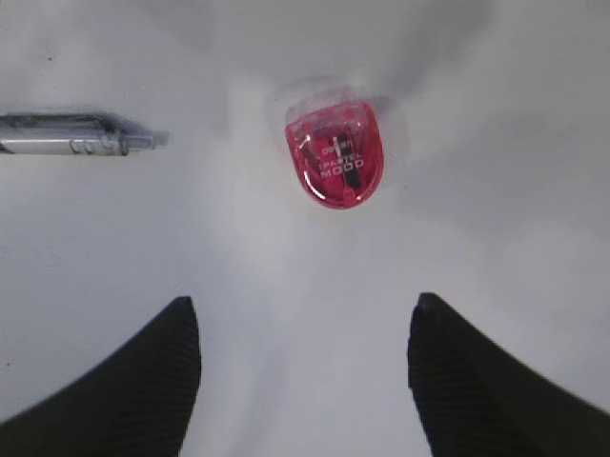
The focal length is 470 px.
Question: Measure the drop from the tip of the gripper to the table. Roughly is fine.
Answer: Approx. 9 centimeters

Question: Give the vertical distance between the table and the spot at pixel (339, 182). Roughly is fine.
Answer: Approx. 2 centimeters

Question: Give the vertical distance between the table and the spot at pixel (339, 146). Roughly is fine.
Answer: Approx. 2 centimeters

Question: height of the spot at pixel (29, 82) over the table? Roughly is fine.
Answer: Approx. 0 centimeters

